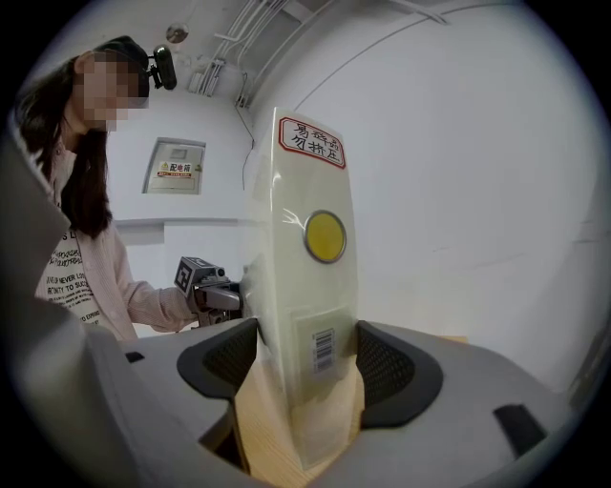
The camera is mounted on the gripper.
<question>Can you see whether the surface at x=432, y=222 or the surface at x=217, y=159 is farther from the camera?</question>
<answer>the surface at x=217, y=159</answer>
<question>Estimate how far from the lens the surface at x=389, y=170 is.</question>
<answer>~44.7cm</answer>
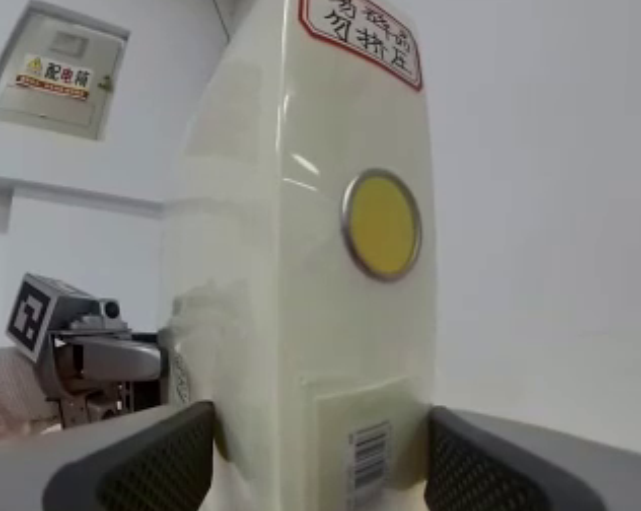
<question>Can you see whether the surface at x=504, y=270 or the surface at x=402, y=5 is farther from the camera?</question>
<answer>the surface at x=402, y=5</answer>
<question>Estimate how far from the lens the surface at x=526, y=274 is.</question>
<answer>~46.7cm</answer>
